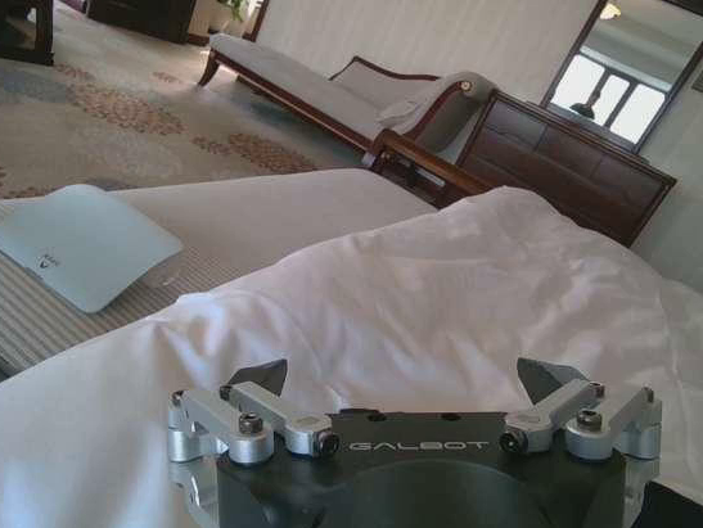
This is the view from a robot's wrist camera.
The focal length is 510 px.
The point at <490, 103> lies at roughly 2.91 m from the camera.
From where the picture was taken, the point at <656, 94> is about 2.86 m away.
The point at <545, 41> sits 3.08 m from the camera.
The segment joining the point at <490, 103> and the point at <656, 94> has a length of 0.98 m.
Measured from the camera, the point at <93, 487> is 0.23 m away.
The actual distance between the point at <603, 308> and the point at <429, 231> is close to 0.35 m.
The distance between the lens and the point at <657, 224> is 3.02 m.
